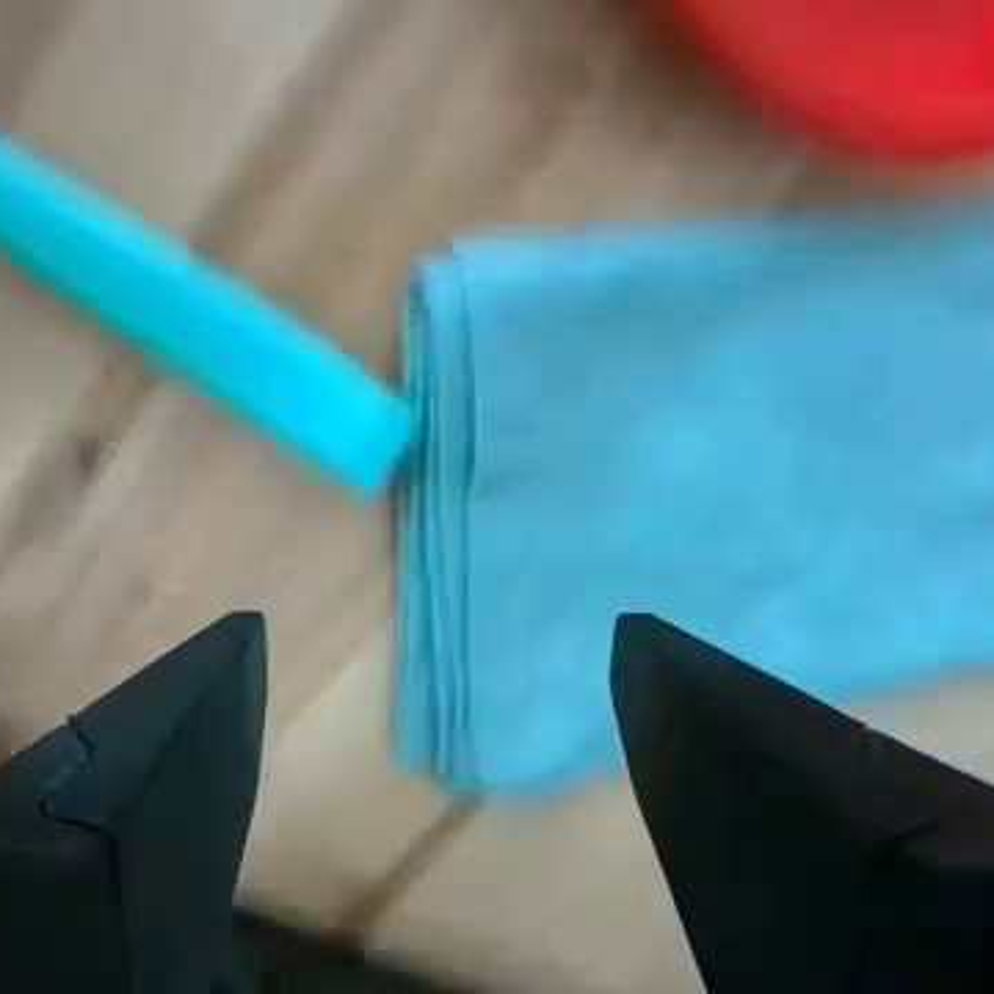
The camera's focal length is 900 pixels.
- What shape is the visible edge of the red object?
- The red object's visible edge is curved and rounded.
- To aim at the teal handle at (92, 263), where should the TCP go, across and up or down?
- left by 6 centimetres, up by 4 centimetres
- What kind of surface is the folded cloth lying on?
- A wooden surface
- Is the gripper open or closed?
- Open
